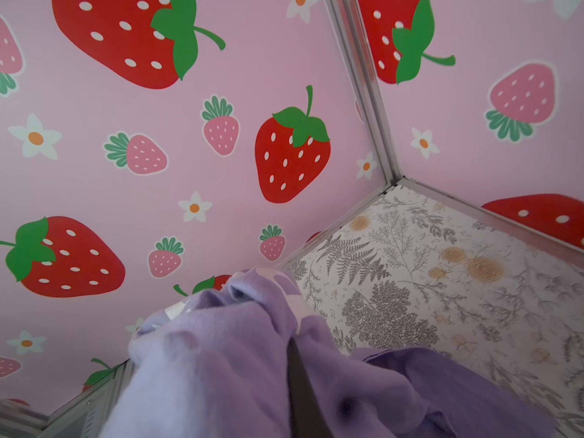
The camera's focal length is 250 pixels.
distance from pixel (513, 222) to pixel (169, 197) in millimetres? 570
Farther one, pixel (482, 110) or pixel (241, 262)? pixel (241, 262)
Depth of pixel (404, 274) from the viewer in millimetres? 415
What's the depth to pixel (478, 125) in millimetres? 371
